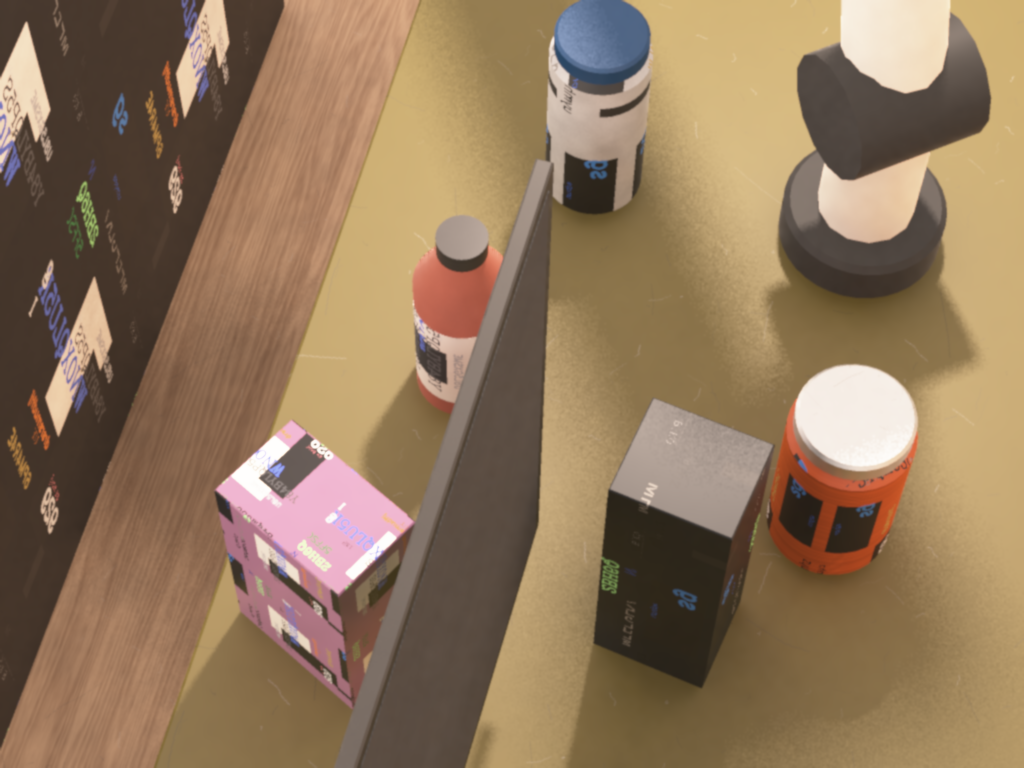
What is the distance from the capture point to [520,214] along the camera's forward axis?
988 mm

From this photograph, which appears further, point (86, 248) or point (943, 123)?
point (86, 248)

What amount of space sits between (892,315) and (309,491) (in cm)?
43.1

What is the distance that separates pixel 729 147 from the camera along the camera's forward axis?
1553 mm

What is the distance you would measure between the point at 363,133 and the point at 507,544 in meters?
1.485

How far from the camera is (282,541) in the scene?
1.237 m

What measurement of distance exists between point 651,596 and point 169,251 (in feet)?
4.109

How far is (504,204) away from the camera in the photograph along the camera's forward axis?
5.017 ft

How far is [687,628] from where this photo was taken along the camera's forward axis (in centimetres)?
130.4

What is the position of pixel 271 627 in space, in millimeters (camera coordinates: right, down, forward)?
(-137, 139, 1359)

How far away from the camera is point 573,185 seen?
4.910ft

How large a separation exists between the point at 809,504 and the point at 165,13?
3.667 ft

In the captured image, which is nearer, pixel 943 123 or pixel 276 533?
pixel 276 533

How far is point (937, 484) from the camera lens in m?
1.431

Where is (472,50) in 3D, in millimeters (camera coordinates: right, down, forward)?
(-26, -223, 1591)

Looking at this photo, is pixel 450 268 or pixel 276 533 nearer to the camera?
pixel 276 533

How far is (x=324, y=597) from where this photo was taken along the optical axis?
1241 mm
